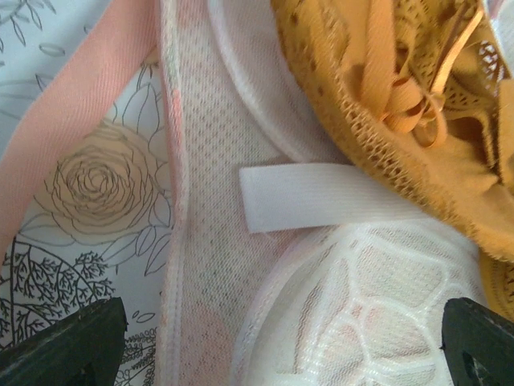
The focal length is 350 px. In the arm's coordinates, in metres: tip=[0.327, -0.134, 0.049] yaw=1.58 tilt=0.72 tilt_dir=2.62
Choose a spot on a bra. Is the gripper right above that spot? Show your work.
Bra: at (417, 121)
Going straight down, the gripper lands at: (241, 300)
Gap right in the picture ~ 0.056 m
Gap up in the picture ~ 0.065 m
Picture right, in the arm's axes = (cos(yaw), sin(yaw)) = (cos(1.58), sin(1.58)) = (-0.009, 1.000)
Picture up, in the arm's axes = (-sin(yaw), cos(yaw)) = (-1.000, -0.009)
Move = gap right * picture right + gap up * picture up = 0.056 * (-0.009, 1.000) + 0.065 * (-1.000, -0.009) = (-0.066, 0.055) m
Target = tip + move = (0.327, -0.134) + (-0.066, 0.055) = (0.261, -0.079) m
Distance to move = sqrt((-0.066)**2 + 0.055**2) = 0.086 m
Lined up (within 0.02 m)? 0.086 >= 0.02, so no
